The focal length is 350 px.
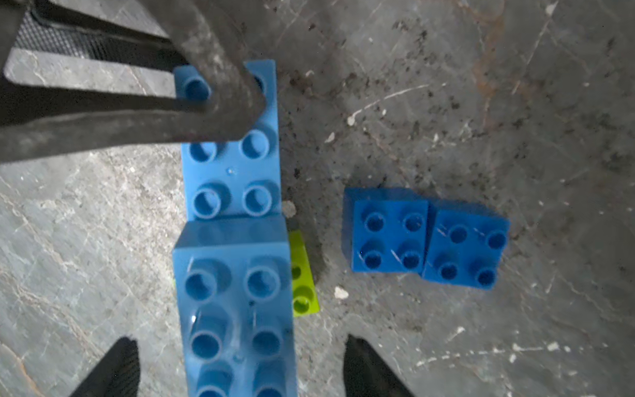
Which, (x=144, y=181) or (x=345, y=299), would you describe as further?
(x=345, y=299)

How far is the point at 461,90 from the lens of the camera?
171 mm

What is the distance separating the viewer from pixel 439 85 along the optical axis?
169mm

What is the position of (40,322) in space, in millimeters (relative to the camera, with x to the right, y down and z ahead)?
(-151, 64, 173)

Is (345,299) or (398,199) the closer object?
(398,199)

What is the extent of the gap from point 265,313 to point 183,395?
0.473 ft

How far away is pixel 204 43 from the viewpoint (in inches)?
2.87

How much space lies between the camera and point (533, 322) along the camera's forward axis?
214 millimetres

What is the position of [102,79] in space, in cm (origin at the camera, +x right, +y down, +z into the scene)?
(-10.1, -5.2, 14.3)

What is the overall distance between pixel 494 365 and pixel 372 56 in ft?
0.545

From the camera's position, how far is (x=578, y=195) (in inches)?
7.70

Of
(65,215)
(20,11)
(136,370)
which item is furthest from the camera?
(65,215)

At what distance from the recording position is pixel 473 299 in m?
0.205

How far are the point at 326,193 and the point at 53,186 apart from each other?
0.137 metres

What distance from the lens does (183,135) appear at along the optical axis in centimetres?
8.8

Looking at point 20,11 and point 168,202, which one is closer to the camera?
point 20,11

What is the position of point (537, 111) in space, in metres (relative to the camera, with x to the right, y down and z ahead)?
(0.098, -0.039, 0.180)

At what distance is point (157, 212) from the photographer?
16.6 cm

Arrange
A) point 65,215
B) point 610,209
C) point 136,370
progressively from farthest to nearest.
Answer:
point 610,209 → point 65,215 → point 136,370

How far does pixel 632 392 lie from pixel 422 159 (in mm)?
167

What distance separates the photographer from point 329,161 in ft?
0.563

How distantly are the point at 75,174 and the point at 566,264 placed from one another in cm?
24.8

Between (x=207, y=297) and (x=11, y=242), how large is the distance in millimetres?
150
